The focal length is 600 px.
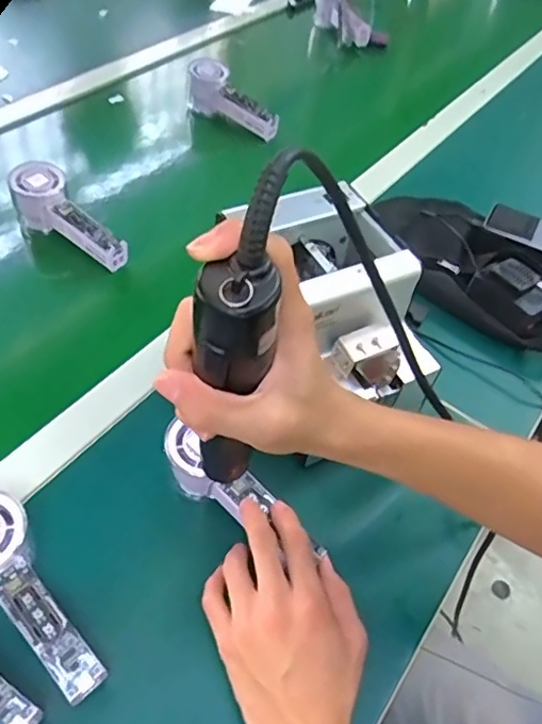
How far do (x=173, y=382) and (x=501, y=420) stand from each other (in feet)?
1.431

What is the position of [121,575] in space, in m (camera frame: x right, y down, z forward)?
(-0.107, 0.153, 0.435)

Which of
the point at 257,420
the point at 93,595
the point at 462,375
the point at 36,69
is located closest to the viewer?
the point at 257,420

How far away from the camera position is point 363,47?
110.2cm

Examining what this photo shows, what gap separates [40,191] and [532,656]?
3.921 feet

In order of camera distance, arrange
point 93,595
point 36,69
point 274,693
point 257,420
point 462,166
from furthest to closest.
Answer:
point 36,69, point 462,166, point 93,595, point 274,693, point 257,420

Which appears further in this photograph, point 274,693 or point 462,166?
point 462,166

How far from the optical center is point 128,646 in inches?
16.39

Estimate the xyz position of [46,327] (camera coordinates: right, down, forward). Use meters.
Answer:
(-0.282, -0.044, 0.758)

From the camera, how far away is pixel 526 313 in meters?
0.607

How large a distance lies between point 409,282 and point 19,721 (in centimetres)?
39.3

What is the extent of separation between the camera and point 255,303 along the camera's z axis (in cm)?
24.1

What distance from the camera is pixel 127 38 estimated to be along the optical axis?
1475 mm

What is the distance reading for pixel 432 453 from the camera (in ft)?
1.132

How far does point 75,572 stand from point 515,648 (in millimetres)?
1069

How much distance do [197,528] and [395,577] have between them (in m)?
0.164

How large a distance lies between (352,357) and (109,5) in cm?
133.6

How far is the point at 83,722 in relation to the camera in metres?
0.390

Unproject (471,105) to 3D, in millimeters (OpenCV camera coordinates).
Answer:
(349, -446, 1018)

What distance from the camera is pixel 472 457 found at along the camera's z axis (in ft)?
1.142

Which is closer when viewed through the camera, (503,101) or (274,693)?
(274,693)

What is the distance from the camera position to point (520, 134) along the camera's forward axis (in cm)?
111.3

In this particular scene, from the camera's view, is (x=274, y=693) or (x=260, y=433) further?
(x=274, y=693)
